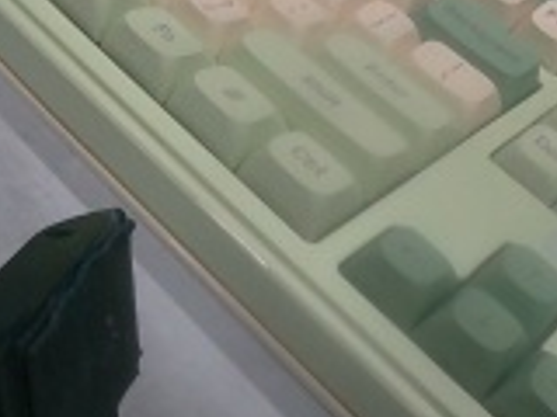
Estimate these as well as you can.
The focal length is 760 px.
What is the depth value of the spot at (433, 53), in centimeters? Return JSON. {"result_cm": 19.5}
Which is farther away in this picture, the spot at (381, 366) or the spot at (450, 182)? Return JSON. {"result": "spot at (450, 182)"}
how far away is the spot at (398, 81) from the camera in this shot
Measure in centimeters. Return JSON. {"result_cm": 18.4}
